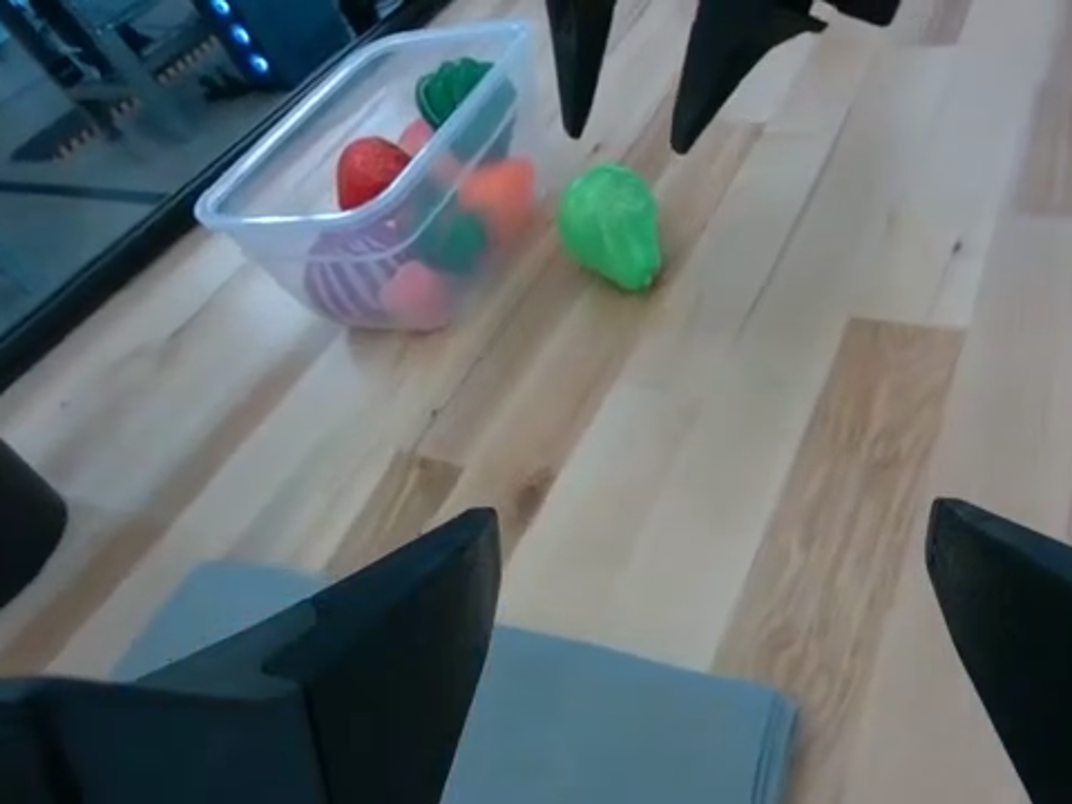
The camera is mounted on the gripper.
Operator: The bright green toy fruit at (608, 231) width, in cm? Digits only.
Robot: 4.8
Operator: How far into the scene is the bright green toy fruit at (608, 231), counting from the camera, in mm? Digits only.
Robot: 335
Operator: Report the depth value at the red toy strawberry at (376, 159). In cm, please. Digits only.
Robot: 38.4
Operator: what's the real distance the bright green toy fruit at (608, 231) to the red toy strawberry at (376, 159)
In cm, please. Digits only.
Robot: 14.5
